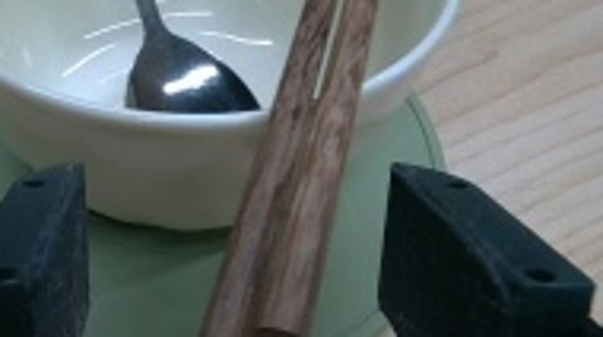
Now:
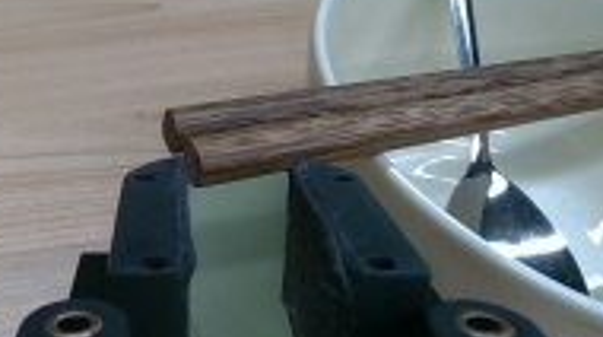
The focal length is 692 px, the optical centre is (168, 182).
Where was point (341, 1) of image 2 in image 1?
out of view
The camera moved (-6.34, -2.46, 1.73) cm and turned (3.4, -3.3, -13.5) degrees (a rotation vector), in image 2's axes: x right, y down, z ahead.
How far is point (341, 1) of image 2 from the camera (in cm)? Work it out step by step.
Same point in image 1: out of view, so can't triangulate
Depth by eye ≈ 15.8 cm
